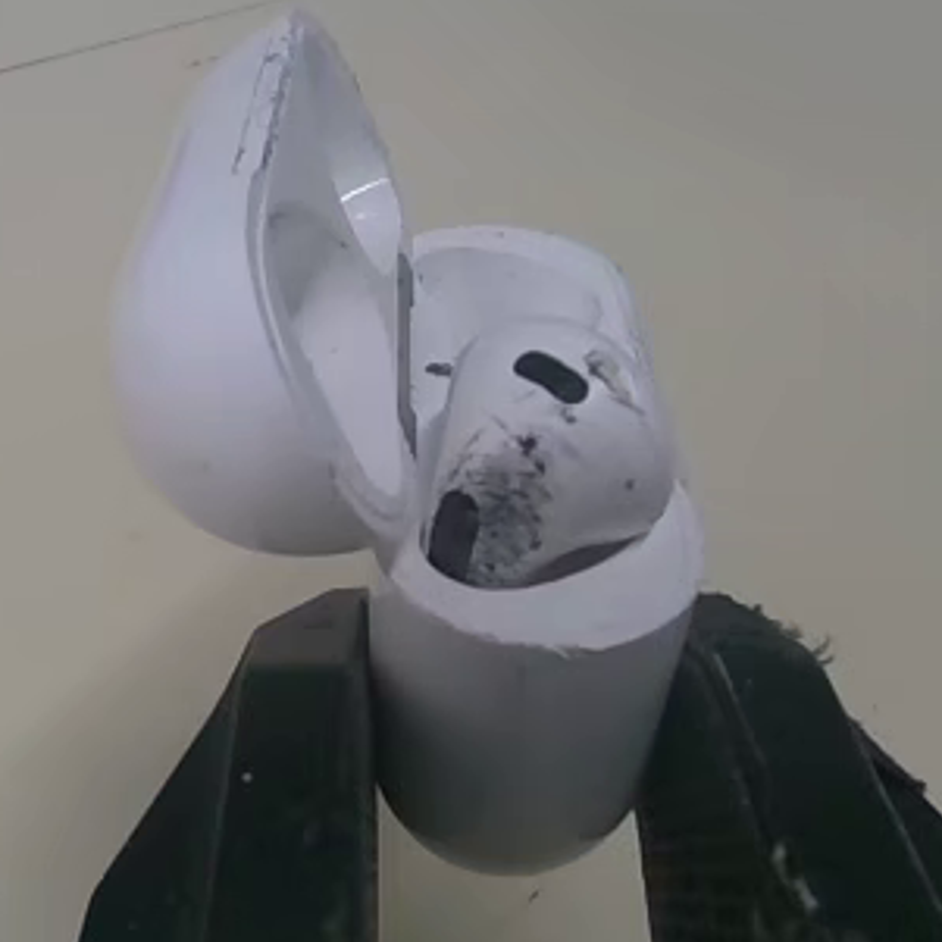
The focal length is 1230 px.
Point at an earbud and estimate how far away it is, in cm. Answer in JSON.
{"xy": [552, 467], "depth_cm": 7.0}
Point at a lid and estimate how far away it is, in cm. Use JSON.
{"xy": [261, 339], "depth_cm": 6.6}
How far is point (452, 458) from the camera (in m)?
0.071
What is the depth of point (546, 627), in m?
0.070
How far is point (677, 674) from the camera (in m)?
0.075
